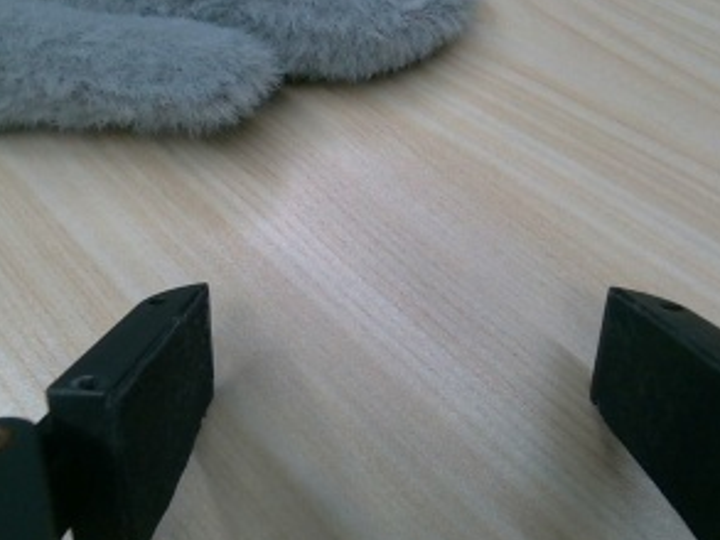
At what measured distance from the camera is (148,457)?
2.59 inches

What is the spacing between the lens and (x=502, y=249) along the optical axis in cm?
12.2

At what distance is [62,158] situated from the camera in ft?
0.44

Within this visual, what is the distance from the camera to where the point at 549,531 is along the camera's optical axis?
93 mm

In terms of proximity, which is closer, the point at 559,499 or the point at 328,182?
the point at 559,499

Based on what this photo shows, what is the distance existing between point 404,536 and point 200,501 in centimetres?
3.6

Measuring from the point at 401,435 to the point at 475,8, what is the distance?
0.436 ft

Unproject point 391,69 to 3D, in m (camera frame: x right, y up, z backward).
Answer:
(0.009, 0.056, -0.151)

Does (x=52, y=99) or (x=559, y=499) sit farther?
(x=52, y=99)

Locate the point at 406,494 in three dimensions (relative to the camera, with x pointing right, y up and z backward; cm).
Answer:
(0.8, -4.0, -9.5)

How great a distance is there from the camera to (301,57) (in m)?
0.14

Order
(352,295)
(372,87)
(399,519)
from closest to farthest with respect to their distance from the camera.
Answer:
(399,519), (352,295), (372,87)

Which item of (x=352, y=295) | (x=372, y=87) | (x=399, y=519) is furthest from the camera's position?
(x=372, y=87)

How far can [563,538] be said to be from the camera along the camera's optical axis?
0.09m

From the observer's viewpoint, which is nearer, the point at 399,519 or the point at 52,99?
the point at 399,519

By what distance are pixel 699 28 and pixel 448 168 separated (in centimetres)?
9.8

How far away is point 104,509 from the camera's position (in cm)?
6.1

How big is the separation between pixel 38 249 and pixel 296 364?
6.6 cm

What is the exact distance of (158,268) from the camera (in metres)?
0.12

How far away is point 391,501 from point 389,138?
0.09 m

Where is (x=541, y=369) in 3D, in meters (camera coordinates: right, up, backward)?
(0.037, -0.020, -0.108)

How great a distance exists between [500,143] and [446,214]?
0.03 meters

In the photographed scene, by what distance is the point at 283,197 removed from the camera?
0.421ft
